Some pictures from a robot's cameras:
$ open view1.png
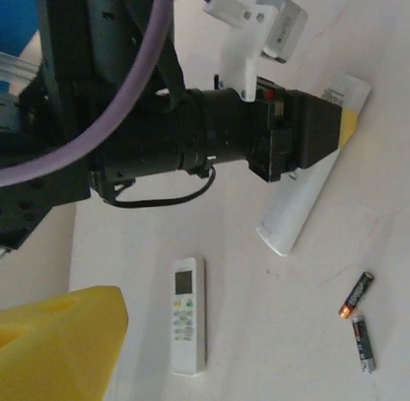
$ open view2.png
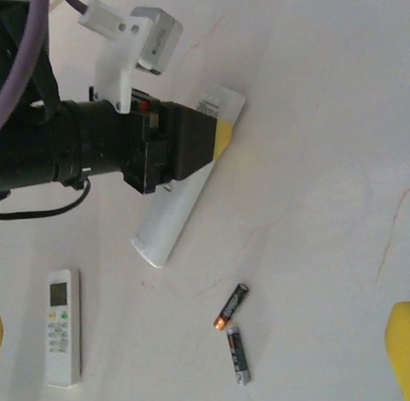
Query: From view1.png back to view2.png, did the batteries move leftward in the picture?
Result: yes
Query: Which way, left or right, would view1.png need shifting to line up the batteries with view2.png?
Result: left
